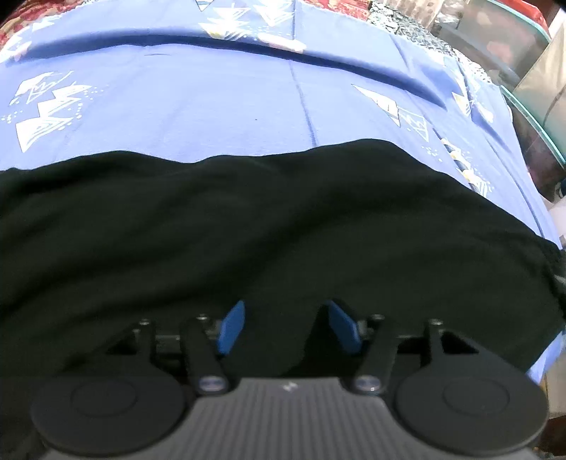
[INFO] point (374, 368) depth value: 6.5 cm
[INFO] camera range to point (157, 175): 17.0 cm
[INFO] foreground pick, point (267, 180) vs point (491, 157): point (267, 180)
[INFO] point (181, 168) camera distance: 17.8 cm
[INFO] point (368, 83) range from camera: 40.1 cm
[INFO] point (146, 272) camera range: 13.6 cm
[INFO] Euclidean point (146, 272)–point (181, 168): 8.4 cm
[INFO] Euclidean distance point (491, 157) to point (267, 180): 53.3 cm
